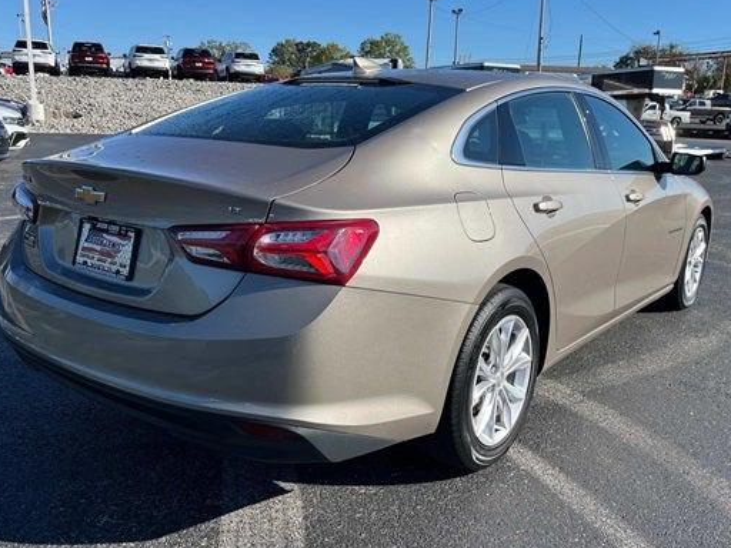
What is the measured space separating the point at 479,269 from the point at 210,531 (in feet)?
4.43

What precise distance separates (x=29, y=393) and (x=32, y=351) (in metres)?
0.94

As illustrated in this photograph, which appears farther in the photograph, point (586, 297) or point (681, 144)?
point (681, 144)

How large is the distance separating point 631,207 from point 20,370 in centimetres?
339

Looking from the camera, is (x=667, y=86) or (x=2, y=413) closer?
(x=2, y=413)

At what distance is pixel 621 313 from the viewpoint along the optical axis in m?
4.15

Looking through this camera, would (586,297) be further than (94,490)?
Yes

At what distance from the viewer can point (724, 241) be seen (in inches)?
320

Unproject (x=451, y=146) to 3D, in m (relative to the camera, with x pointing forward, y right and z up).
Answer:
(2.87, 0.34, 0.50)

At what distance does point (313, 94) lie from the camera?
3429 millimetres

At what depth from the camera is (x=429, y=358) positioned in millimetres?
2550

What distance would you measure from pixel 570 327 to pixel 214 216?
1.97m

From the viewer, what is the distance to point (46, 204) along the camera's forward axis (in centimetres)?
284

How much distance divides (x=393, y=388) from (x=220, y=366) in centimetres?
59

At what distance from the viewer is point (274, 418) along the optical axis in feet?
7.46

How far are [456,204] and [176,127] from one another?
1.37 meters

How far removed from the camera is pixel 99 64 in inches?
1419

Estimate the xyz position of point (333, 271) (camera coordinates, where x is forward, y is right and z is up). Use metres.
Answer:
(2.26, -0.10, 0.01)

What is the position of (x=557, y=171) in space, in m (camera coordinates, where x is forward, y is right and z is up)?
(3.44, 0.90, 0.48)

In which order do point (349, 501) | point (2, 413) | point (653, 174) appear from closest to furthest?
point (349, 501) < point (2, 413) < point (653, 174)

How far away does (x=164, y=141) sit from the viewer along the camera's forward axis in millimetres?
2964

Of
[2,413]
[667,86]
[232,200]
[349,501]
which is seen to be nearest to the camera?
[232,200]

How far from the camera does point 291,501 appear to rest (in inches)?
111
